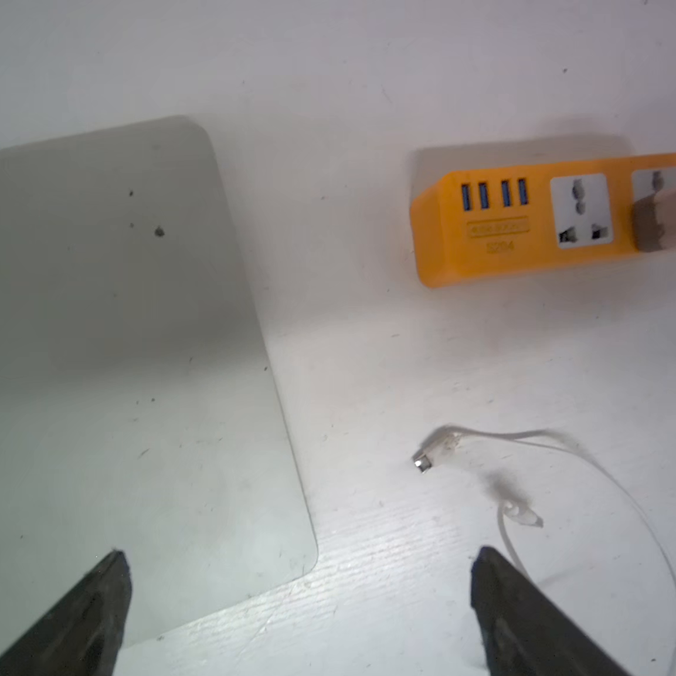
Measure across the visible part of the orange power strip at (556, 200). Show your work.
Physical size ~ 4.9 cm
Edge pixels: (551, 164), (567, 266)
Size in the image = sqrt((567 - 551)**2 + (266 - 164)**2) = 103 px
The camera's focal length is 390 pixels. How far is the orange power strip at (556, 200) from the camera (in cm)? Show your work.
Distance = focal length * physical size / size in the image = 390 * 4.9 / 103 = 18.6 cm
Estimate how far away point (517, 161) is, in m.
0.230
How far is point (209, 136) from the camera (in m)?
0.201
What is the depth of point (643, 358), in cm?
24.2
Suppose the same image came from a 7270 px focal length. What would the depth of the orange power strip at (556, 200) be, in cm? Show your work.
Distance = focal length * physical size / size in the image = 7270 * 4.9 / 103 = 345.9 cm
